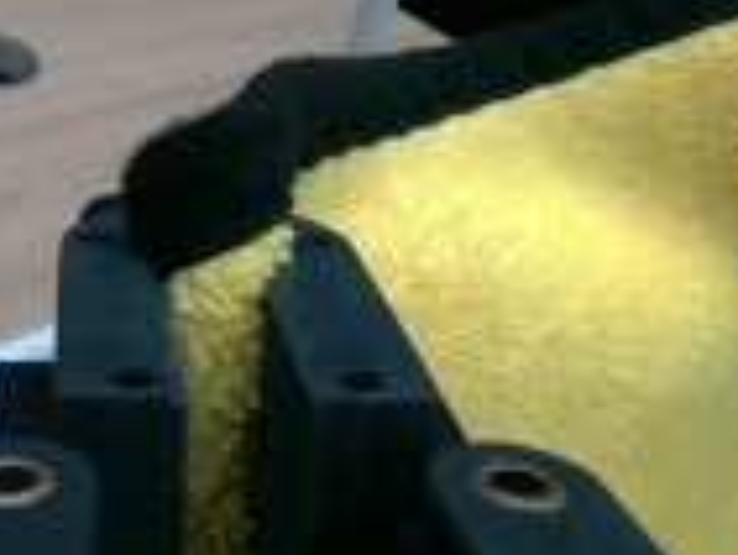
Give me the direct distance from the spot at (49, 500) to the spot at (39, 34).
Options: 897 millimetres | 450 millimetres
450 millimetres
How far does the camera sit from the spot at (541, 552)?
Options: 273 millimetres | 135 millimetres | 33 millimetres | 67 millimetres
67 millimetres
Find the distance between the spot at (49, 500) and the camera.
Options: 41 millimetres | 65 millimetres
65 millimetres
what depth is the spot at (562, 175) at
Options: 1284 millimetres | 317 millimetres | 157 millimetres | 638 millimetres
157 millimetres
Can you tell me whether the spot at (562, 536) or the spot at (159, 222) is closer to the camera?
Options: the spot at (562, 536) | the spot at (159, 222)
the spot at (562, 536)
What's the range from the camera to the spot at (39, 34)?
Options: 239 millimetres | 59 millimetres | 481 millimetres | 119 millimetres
481 millimetres
